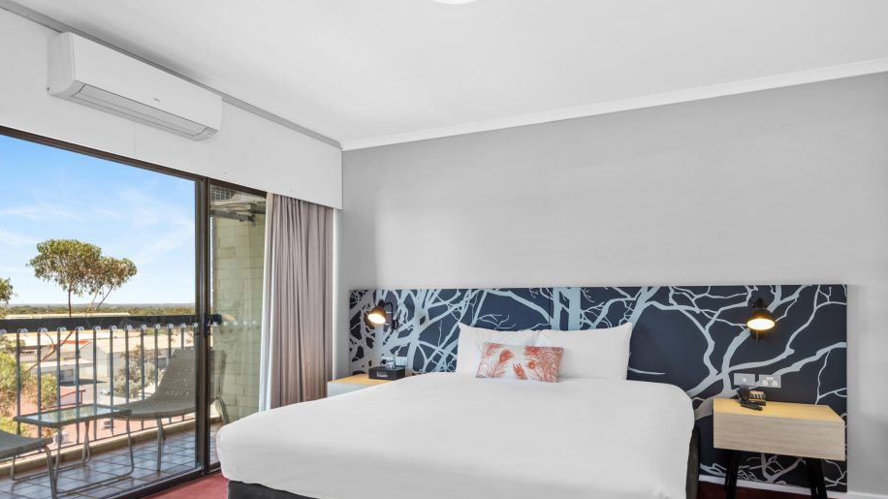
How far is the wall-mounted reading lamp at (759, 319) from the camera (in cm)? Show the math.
Edge pixels: (754, 300), (773, 329)
Real size ≈ 20.5 cm
Size in the image = √((773 - 754)² + (329 - 300)²) = 35 px
Focal length ≈ 520 px
Depth = focal length · real size / size in the image = 520 · 20.5 / 35 = 304.6 cm
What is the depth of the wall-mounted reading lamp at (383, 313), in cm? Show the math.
Edge pixels: (364, 319), (397, 319)
Real size ≈ 28.2 cm
Size in the image = 397 - 364 = 33 px
Depth = focal length · real size / size in the image = 520 · 28.2 / 33 = 444.4 cm
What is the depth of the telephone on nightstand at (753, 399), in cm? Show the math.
Edge pixels: (737, 397), (766, 397)
Real size ≈ 17.4 cm
Size in the image = 766 - 737 = 29 px
Depth = focal length · real size / size in the image = 520 · 17.4 / 29 = 312.0 cm
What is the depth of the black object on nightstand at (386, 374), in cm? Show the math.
Edge pixels: (368, 372), (406, 374)
Real size ≈ 30.8 cm
Size in the image = √((406 - 368)² + (374 - 372)²) = 38 px
Depth = focal length · real size / size in the image = 520 · 30.8 / 38 = 421.5 cm
